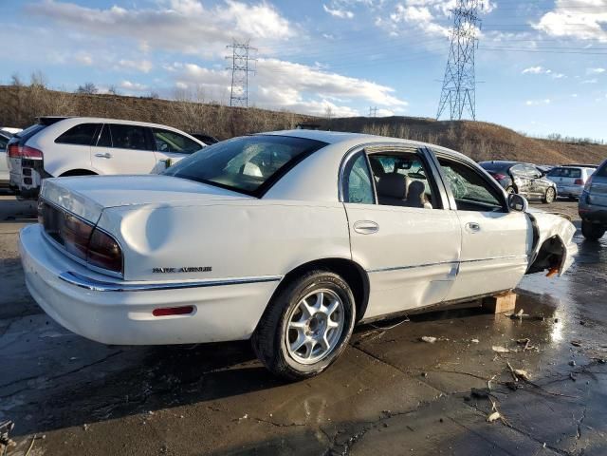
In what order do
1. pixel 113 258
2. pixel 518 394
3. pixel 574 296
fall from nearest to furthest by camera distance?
pixel 113 258
pixel 518 394
pixel 574 296

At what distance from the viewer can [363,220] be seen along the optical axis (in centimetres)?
339

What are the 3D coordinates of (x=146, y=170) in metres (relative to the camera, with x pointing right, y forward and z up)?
(-2.73, 8.77, 1.00)

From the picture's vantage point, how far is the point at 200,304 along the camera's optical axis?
2.78m

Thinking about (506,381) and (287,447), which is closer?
(287,447)

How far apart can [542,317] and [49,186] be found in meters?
4.63

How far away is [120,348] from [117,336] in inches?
44.5

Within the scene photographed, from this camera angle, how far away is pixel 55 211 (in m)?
3.22

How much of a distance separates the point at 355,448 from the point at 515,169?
17447 millimetres

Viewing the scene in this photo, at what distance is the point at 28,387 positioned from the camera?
10.1ft

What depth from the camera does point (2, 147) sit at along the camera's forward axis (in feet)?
36.0

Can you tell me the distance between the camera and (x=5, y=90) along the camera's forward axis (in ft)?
163

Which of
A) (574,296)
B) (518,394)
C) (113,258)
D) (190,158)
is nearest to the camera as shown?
(113,258)

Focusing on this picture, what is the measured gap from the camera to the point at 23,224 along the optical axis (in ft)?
26.5

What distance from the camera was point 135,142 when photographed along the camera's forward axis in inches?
347

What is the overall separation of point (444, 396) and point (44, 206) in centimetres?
297

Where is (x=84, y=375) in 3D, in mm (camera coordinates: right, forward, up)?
(-1405, 3248, -948)

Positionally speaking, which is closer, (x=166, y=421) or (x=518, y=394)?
(x=166, y=421)

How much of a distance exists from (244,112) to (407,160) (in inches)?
2258

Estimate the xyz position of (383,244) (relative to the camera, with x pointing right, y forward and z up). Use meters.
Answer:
(0.55, 3.49, -0.11)

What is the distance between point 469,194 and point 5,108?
175 feet

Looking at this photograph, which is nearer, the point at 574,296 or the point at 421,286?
the point at 421,286

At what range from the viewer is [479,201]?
4961 millimetres
